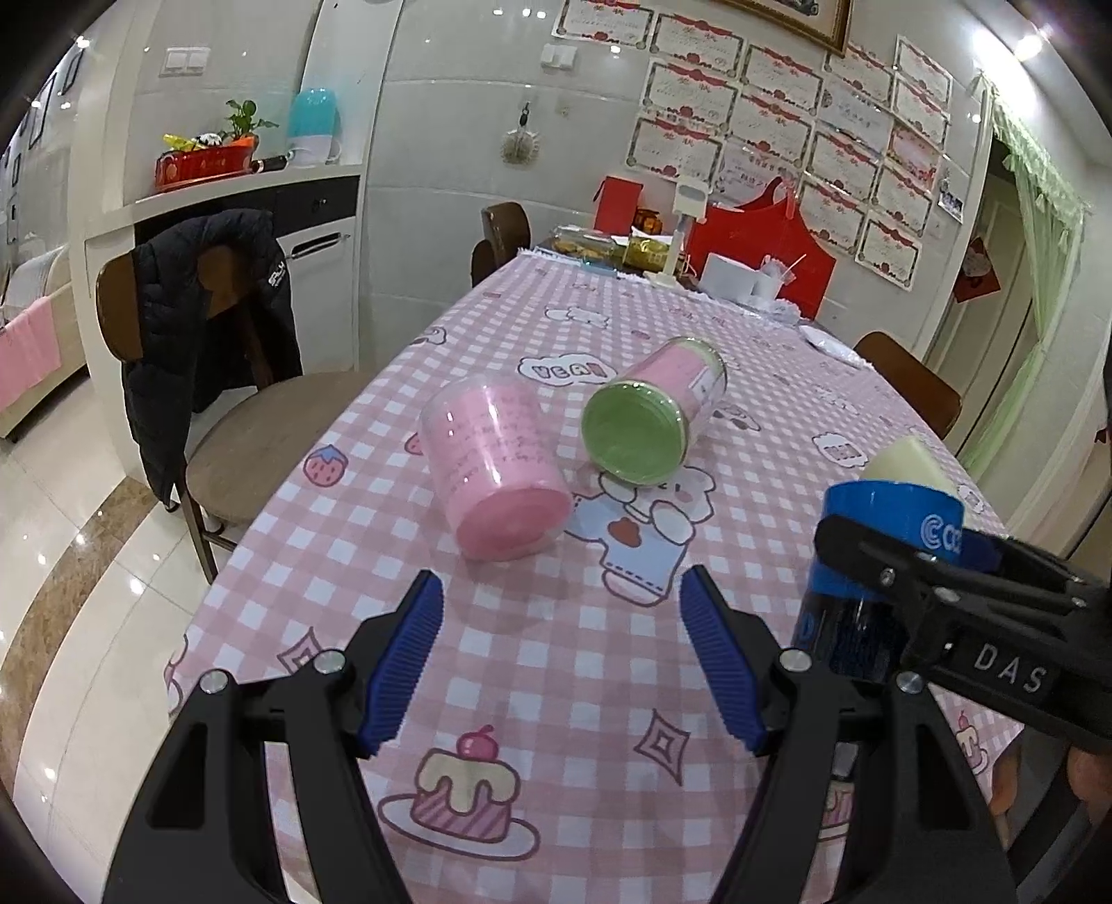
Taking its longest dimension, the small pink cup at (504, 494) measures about 8.7cm.
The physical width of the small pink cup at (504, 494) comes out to 5.4cm.
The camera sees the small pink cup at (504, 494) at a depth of 16.9cm.
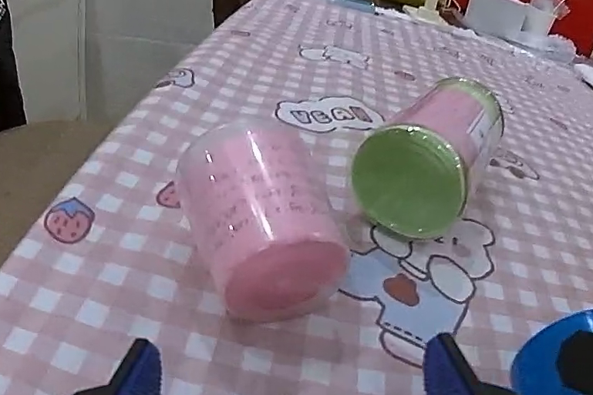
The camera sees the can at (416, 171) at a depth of 24.1cm.
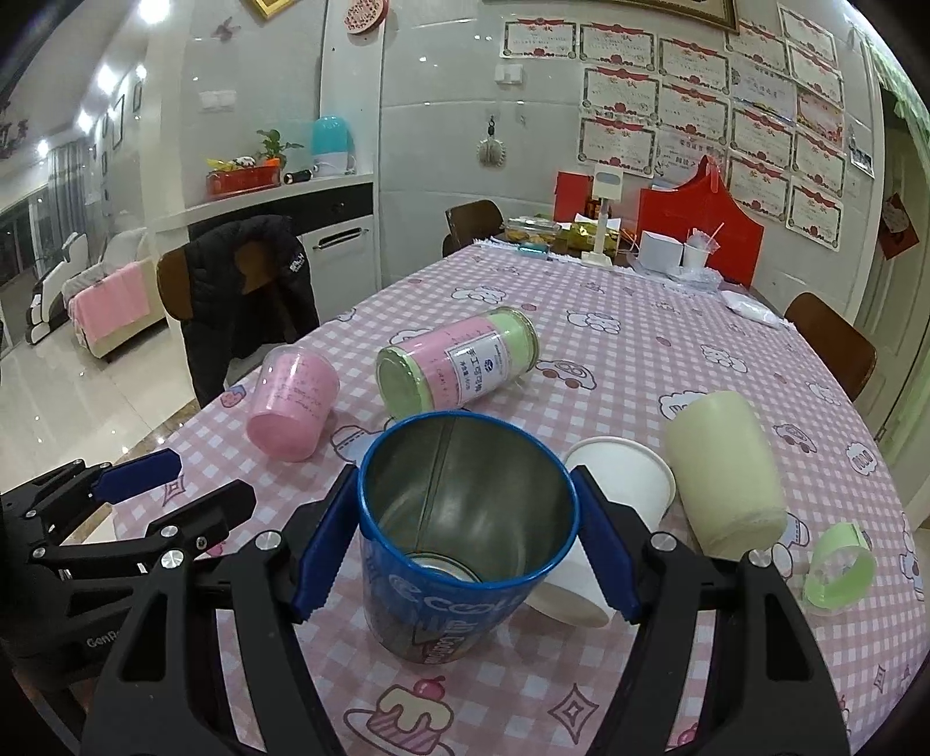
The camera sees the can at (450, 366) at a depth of 26.2cm.
